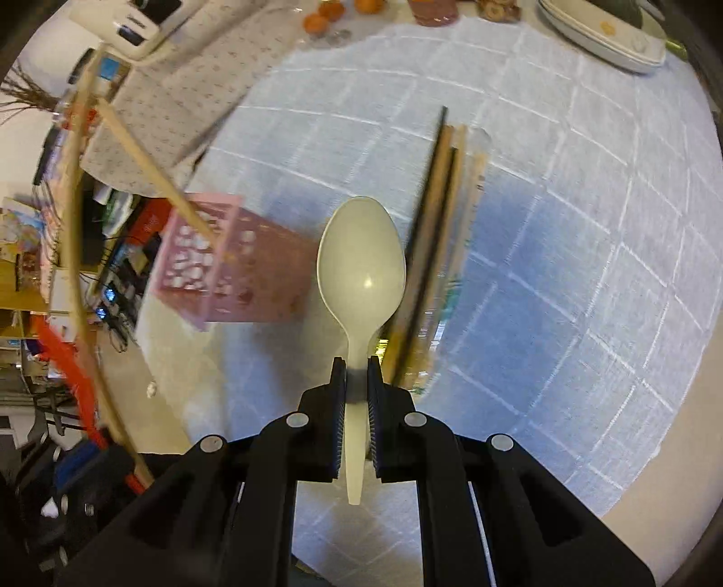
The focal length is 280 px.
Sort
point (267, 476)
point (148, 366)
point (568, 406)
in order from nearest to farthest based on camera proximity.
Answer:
point (267, 476), point (568, 406), point (148, 366)

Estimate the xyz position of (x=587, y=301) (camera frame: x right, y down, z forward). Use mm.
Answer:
(155, 2, 140)

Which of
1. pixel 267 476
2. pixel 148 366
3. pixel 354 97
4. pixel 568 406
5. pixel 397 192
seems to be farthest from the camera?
pixel 148 366

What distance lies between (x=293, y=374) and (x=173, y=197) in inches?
6.63

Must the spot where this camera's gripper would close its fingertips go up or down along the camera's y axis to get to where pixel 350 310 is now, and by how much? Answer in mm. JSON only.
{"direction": "up", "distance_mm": 32}

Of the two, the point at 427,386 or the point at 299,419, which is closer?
the point at 299,419

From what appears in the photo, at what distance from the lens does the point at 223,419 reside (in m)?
0.260

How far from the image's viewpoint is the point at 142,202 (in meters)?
0.668

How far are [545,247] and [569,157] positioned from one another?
82 mm

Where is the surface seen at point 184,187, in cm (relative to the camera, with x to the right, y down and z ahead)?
(-44.2, -28.6, 57.3)

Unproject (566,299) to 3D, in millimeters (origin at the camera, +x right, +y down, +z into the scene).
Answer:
(140, 1, 148)

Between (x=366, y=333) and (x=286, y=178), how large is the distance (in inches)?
7.91

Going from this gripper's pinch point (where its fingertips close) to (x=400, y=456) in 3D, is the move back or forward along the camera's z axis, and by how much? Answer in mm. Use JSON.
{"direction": "back", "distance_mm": 62}

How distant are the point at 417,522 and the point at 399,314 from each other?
175 millimetres

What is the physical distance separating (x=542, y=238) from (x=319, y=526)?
0.315 m

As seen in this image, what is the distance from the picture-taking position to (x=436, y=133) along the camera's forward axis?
190 millimetres

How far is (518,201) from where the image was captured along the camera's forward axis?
0.165 m

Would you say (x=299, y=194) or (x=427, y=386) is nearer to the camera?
(x=427, y=386)

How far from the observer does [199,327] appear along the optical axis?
138 millimetres

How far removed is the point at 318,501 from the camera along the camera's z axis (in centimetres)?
20.7

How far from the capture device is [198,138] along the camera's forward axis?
49.5 cm

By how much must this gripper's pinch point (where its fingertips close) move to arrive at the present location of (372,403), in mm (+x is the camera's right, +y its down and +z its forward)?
(4, -2, -42)

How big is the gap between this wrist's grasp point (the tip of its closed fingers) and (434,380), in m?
0.075

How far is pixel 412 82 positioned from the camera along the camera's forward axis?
0.202 metres

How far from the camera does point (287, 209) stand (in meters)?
0.242

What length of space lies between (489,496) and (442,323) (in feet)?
0.445

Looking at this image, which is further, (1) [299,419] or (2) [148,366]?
(2) [148,366]
